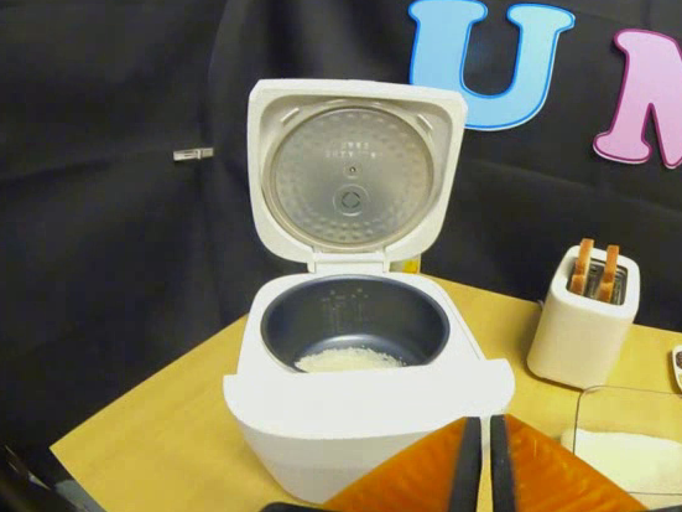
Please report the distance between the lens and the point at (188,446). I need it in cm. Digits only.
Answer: 39.5
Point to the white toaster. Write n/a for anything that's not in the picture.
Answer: (583,331)
